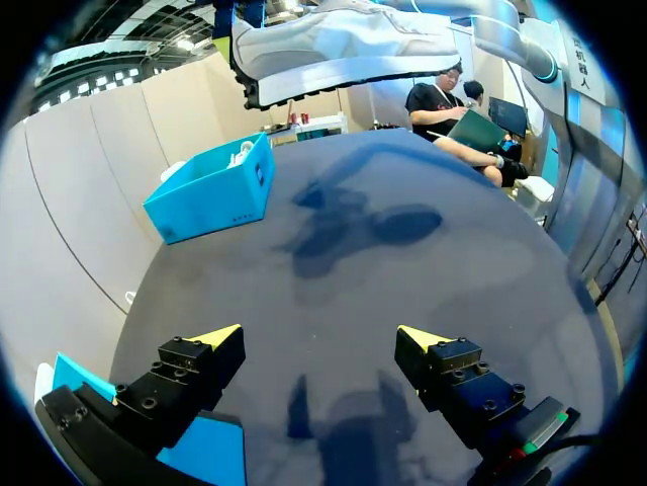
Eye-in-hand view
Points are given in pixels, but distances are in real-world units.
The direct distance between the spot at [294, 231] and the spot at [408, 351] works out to fourteen inches.
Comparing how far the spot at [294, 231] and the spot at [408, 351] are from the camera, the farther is the spot at [294, 231].
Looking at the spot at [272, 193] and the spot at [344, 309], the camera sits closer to the spot at [344, 309].
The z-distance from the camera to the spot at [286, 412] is seven inches.
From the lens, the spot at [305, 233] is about sixteen inches away.
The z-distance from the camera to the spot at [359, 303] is eleven inches.
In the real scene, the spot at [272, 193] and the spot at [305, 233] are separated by nine inches, point to point.
